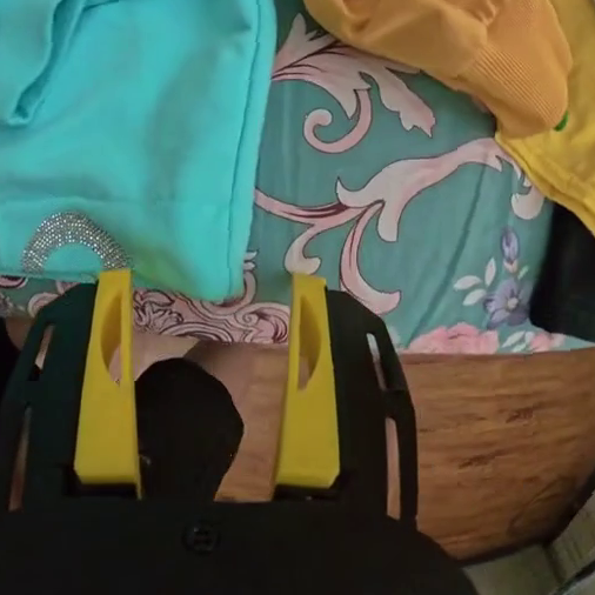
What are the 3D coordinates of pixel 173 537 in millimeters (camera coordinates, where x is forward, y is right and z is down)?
(43, -17, 39)

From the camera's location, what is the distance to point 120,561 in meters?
0.037

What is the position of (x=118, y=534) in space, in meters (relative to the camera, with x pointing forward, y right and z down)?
(0.040, -0.026, 0.039)

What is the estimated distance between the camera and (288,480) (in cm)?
6.4

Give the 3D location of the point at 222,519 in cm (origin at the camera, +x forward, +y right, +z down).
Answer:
(4.8, -1.0, 3.7)

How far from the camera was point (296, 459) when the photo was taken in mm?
67

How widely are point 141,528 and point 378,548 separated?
40 millimetres

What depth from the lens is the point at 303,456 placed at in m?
0.068

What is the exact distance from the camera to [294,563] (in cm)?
4.5

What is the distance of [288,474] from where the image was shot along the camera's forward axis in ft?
0.211

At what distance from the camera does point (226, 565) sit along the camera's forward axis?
0.042 metres

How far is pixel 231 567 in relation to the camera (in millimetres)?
42

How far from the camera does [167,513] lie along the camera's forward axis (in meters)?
0.046
